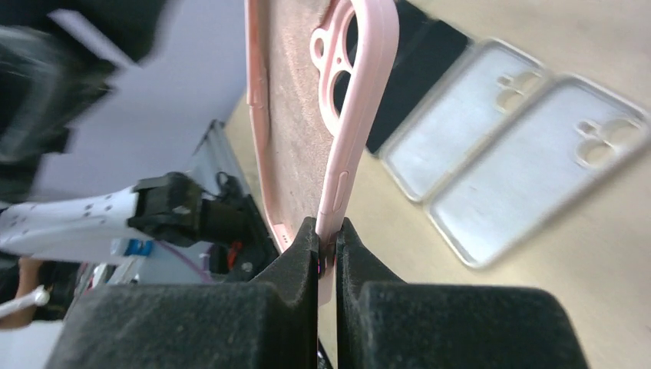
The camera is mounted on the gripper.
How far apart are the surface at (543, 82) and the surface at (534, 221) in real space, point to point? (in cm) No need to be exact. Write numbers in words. Eleven centimetres.
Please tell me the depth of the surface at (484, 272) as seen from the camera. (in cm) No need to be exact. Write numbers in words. Twenty-six centimetres.
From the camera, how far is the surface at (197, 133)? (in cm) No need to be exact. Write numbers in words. Seventy-one centimetres.
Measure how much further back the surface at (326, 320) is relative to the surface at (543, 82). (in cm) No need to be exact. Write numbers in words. Ten centimetres.
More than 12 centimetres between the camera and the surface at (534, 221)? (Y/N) Y.
